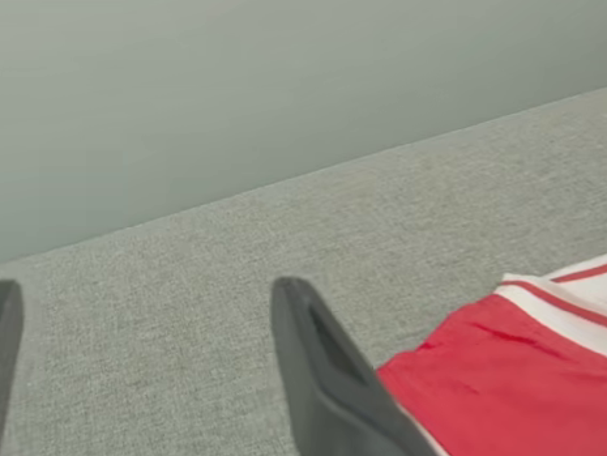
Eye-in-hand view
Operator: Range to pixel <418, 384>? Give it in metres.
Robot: 0.239 m.
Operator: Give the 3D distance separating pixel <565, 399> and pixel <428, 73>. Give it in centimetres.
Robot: 38.7 cm.
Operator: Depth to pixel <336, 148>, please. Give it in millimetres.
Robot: 599 mm.
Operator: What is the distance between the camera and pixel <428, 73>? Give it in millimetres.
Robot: 578 mm.
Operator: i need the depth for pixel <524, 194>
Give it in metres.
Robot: 0.327 m.
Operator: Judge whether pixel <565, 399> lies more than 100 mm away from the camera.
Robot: Yes.
